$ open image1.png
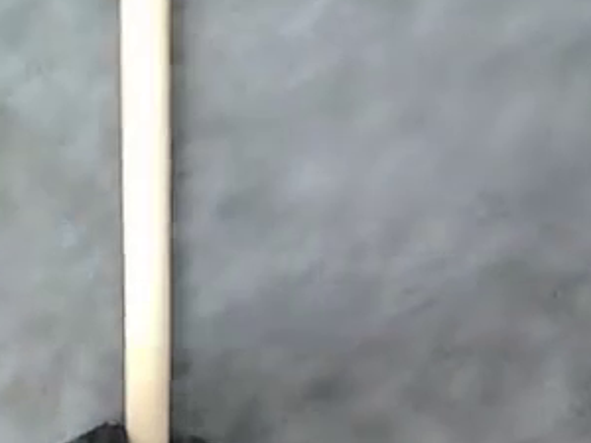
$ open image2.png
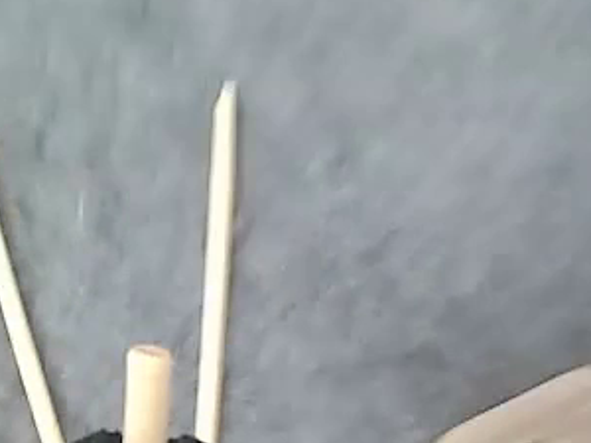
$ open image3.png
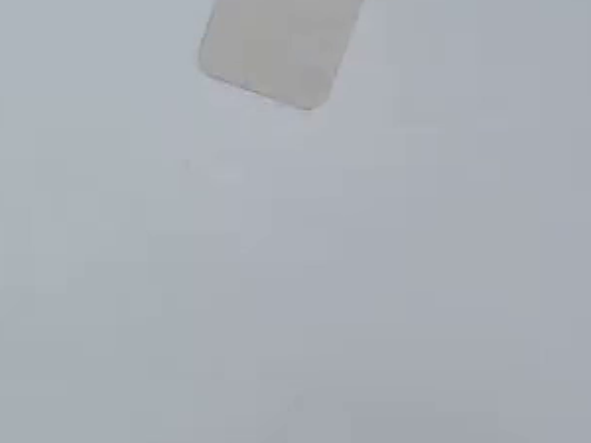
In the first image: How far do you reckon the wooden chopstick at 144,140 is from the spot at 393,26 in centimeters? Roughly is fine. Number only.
3
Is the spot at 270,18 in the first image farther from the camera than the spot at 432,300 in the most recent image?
No.
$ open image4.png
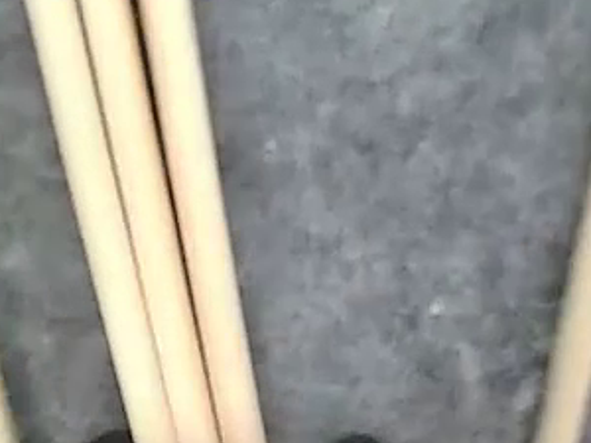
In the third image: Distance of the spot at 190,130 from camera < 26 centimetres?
No.
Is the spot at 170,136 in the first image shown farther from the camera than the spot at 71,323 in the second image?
No.
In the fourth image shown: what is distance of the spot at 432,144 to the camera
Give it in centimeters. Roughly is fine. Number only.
11
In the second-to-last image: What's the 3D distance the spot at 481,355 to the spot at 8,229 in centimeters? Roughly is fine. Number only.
21
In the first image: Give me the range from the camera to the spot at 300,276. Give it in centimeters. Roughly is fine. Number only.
12
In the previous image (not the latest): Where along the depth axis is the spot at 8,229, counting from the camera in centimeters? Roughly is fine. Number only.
37
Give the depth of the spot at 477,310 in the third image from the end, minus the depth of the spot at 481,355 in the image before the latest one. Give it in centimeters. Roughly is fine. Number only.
-13
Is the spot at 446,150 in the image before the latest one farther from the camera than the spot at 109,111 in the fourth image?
Yes.
